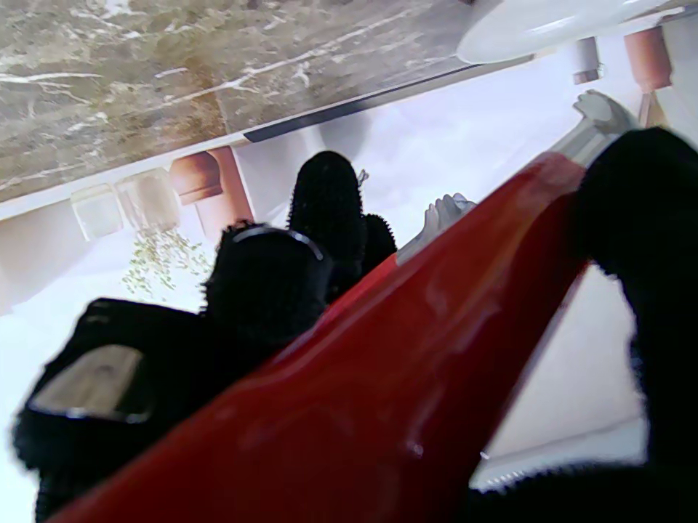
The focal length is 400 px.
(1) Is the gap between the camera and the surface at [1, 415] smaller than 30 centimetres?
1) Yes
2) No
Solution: 2
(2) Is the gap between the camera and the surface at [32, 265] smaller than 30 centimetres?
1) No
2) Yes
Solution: 1
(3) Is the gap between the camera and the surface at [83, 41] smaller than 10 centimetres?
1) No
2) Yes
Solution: 1
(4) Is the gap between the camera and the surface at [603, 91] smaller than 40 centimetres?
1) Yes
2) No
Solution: 2
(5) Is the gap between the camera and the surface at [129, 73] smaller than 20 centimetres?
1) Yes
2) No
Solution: 2
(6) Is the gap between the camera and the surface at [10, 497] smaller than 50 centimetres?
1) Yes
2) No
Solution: 2
